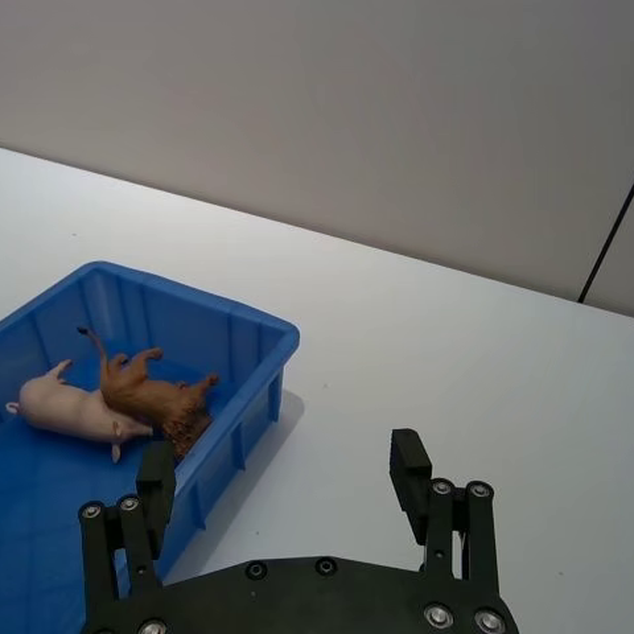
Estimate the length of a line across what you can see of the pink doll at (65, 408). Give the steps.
Real size ≈ 7.9 cm
Edges: (30, 379), (120, 453)
Size in pixels = √((120 − 30)² + (453 − 379)²) = 117 px
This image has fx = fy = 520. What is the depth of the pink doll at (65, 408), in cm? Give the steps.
Depth = focal length × real size / size in pixels = 520 × 7.9 / 117 = 35.1 cm
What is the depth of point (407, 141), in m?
0.491
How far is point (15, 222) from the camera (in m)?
0.596
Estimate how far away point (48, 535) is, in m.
0.297
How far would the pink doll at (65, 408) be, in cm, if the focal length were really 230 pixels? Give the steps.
Depth = focal length × real size / size in pixels = 230 × 7.9 / 117 = 15.5 cm
